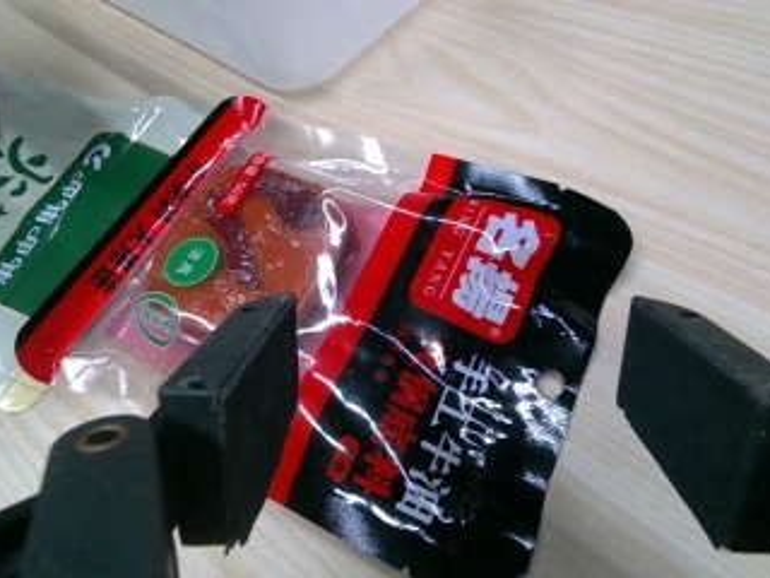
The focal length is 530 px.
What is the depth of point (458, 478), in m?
0.13
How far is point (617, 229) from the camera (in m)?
0.16
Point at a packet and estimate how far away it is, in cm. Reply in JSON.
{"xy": [448, 261], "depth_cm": 14.7}
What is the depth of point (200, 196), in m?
0.17
